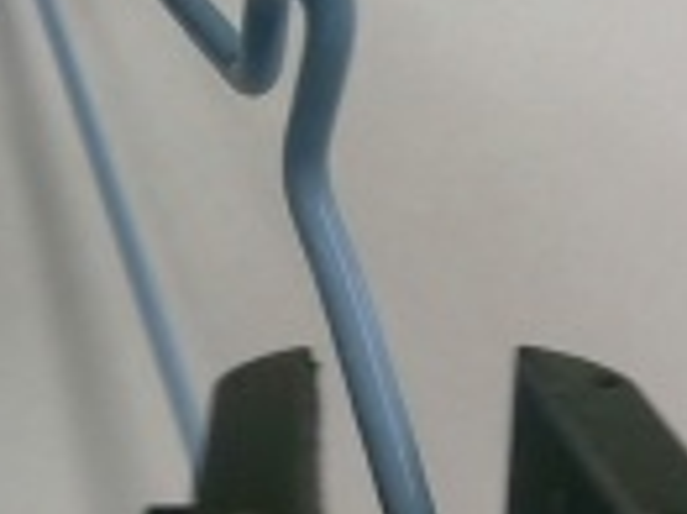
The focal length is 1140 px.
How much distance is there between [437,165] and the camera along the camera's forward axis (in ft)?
0.92

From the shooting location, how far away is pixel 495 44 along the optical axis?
304mm

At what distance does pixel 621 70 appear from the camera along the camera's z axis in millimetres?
307

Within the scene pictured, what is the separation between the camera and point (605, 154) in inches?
11.47

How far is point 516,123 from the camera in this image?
11.46 inches

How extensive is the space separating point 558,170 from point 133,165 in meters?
0.10

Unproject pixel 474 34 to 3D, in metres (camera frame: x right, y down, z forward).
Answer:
(0.033, -0.056, 0.304)

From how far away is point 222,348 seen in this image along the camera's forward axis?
24.4 centimetres

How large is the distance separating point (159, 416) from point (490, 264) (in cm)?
8.6

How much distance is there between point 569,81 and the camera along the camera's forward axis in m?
0.30

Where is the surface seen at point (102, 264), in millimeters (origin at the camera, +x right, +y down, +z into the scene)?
(-53, 2, 249)

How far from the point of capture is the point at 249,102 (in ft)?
0.91

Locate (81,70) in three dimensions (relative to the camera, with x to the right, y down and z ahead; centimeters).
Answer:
(-6.2, -4.3, 27.4)

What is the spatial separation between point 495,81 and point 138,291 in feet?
0.36

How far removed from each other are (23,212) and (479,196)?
10.6cm

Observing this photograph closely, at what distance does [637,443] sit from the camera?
0.09 m
